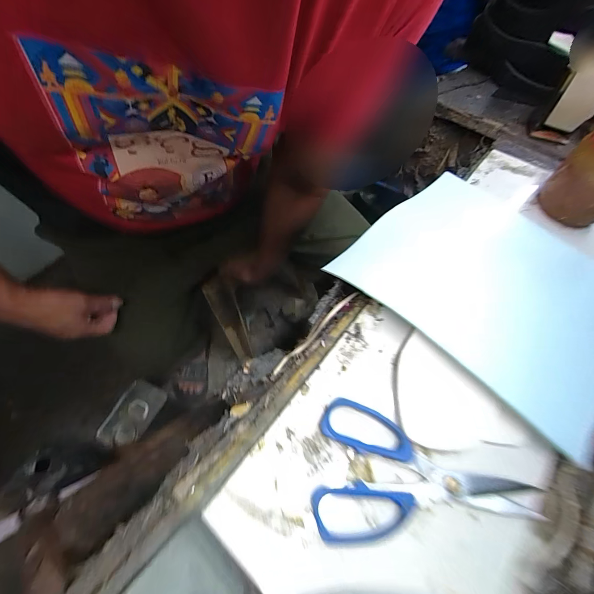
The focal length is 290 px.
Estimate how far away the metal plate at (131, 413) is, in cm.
71.8
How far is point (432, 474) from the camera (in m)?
0.224
